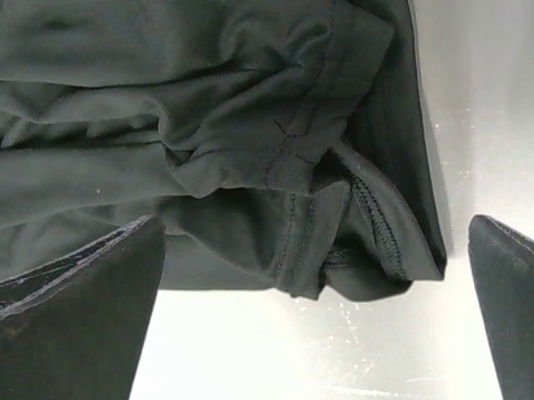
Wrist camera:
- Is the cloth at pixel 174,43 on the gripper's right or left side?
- Left
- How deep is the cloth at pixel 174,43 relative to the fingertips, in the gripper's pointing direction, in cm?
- Approx. 6.5 cm
